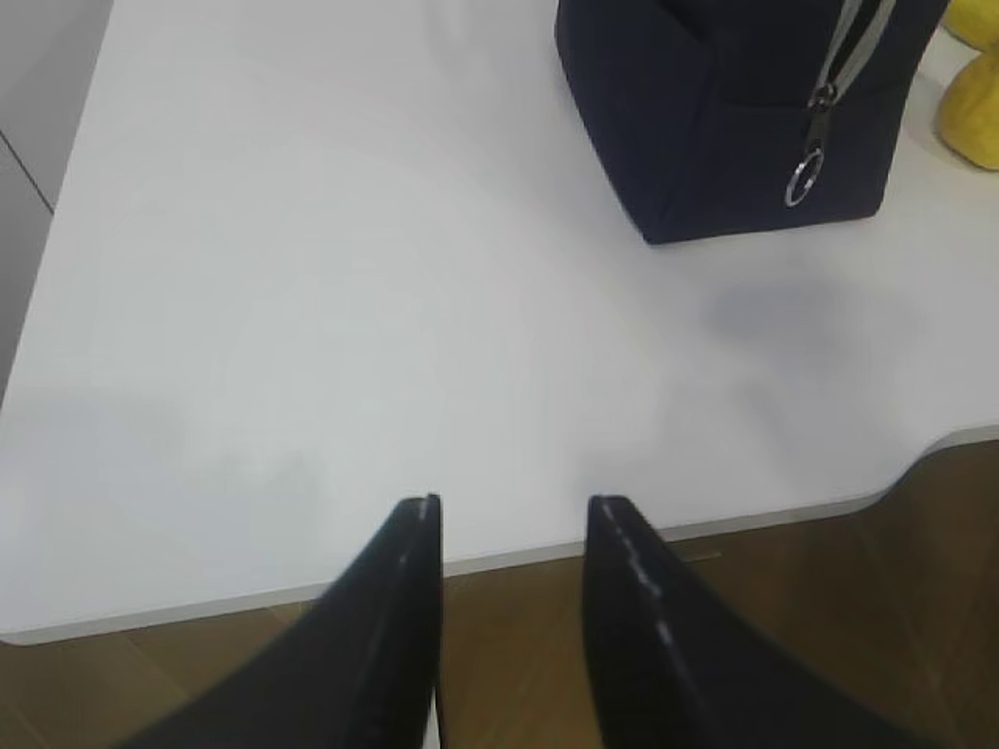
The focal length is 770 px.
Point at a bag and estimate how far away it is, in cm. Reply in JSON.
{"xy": [737, 116], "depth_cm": 37.4}
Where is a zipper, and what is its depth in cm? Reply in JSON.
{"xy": [834, 85], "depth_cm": 36.9}
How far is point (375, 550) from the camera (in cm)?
9.7
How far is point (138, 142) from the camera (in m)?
0.51
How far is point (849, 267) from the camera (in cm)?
44.4
